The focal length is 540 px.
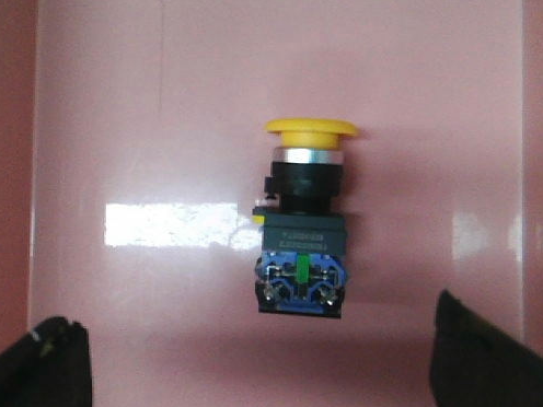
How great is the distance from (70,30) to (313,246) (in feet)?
0.484

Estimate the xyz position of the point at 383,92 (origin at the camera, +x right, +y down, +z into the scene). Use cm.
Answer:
(4.9, -4.9, 23.9)

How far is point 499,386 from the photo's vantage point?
9.1 centimetres

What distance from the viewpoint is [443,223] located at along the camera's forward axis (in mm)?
238

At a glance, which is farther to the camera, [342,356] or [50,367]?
[342,356]

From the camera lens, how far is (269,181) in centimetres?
21.8

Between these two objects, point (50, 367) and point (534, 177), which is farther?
point (534, 177)

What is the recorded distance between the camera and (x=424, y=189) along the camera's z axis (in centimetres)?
23.8

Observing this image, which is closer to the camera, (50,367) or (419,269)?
(50,367)

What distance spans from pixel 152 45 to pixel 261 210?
92mm

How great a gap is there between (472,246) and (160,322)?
0.140 m

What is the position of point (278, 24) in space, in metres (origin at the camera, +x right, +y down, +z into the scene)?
(0.003, -0.079, 0.241)

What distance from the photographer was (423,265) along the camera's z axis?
0.238 meters

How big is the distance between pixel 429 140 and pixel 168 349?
0.482 ft

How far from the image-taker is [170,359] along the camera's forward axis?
237mm

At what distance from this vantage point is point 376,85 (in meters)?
0.240

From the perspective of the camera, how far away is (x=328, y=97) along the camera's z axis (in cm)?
24.0

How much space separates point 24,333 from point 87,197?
6.6 cm

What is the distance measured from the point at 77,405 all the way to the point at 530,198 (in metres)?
0.198

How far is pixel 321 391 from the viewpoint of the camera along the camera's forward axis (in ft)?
0.775

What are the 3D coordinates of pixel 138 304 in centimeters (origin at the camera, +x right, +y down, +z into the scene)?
(-5.9, 4.5, 23.8)
